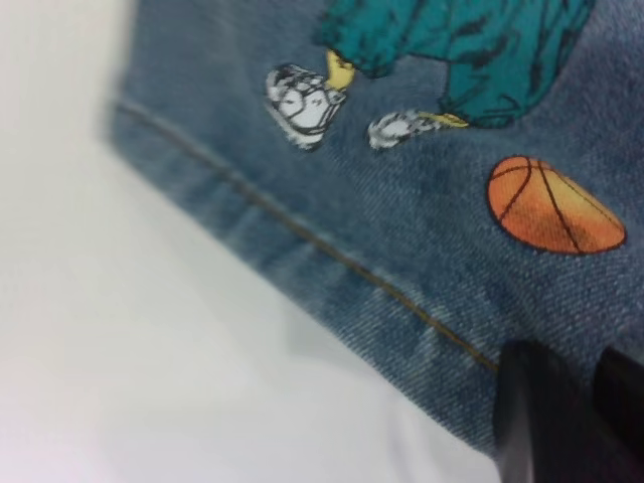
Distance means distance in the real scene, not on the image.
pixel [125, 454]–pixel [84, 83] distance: 14.4 centimeters
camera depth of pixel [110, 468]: 25.6 centimeters
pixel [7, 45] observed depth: 20.5 centimeters
